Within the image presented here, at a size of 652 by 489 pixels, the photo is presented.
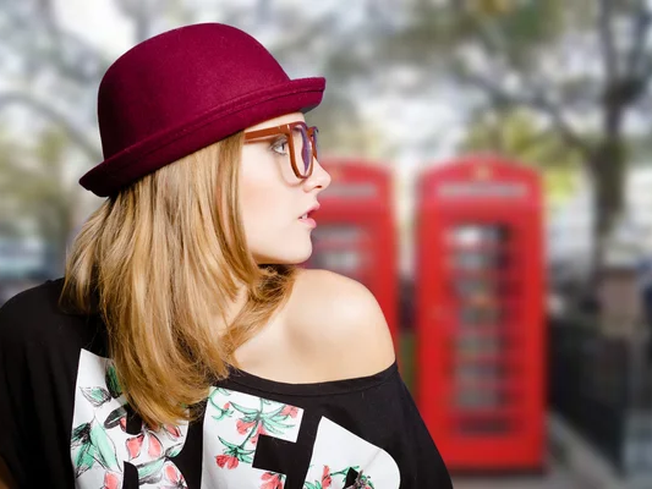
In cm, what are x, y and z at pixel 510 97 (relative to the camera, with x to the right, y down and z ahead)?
(124, -99, 594)

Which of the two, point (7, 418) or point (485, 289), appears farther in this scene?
point (485, 289)

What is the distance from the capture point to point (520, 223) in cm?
448

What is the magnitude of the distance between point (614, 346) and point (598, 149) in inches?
59.4

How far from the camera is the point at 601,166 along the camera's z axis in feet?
19.5

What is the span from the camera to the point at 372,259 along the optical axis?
4485 millimetres

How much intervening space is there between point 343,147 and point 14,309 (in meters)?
4.92

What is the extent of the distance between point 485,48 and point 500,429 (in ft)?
8.52

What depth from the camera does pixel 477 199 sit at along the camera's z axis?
14.7ft

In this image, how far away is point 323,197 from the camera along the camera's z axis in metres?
4.41

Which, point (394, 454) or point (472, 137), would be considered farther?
point (472, 137)

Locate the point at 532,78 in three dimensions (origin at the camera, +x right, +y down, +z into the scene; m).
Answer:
(1.39, -1.11, 5.97)

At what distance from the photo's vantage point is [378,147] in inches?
230

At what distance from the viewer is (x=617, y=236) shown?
587 centimetres

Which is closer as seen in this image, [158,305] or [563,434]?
[158,305]

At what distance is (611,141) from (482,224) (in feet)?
6.26

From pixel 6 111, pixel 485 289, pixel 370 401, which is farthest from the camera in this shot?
pixel 6 111

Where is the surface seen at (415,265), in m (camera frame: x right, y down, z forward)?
(0.51, 0.12, 5.11)

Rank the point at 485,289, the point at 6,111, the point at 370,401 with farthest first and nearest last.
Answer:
the point at 6,111, the point at 485,289, the point at 370,401

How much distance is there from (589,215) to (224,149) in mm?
5324

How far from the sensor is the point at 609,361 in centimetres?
505

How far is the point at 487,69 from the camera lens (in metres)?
5.93

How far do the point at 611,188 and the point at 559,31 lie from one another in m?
1.11
